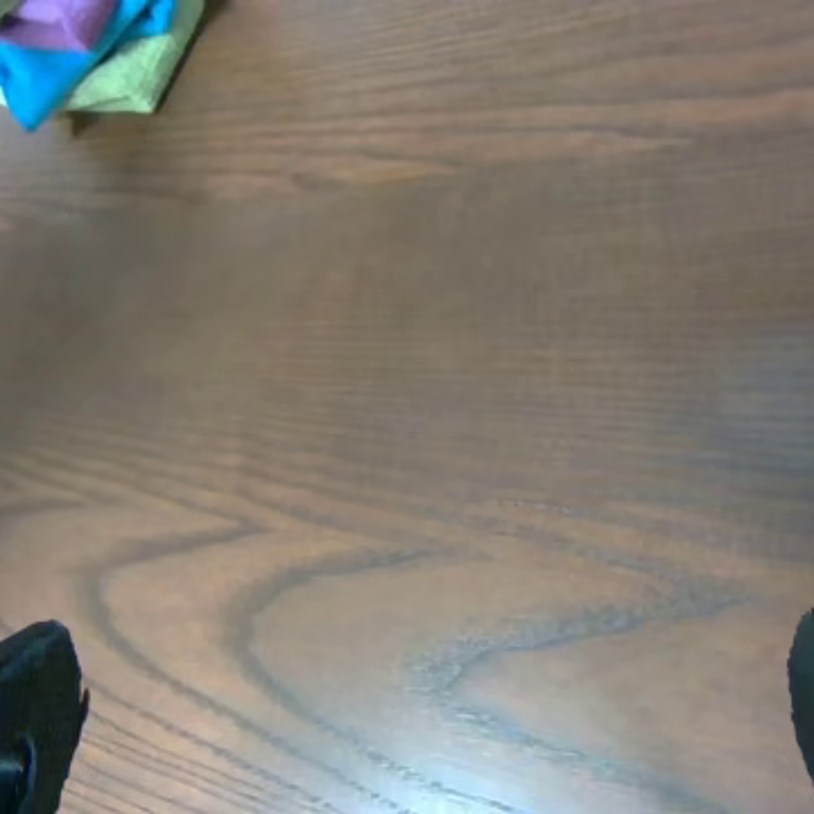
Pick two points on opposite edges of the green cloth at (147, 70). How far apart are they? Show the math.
Physical span ≈ 3.9 cm
Endpoints: (124, 43), (165, 91)
Apparent span = √((165 - 124)² + (91 - 43)²) = 63 px
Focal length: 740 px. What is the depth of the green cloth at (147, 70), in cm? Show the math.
Distance = focal length · physical span / apparent span = 740 · 3.9 / 63 = 45.8 cm
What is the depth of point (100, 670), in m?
0.330
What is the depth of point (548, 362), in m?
0.289
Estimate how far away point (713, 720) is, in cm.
22.0
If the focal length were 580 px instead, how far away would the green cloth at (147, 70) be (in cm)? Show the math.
Distance = focal length · physical span / apparent span = 580 · 3.9 / 63 = 35.9 cm
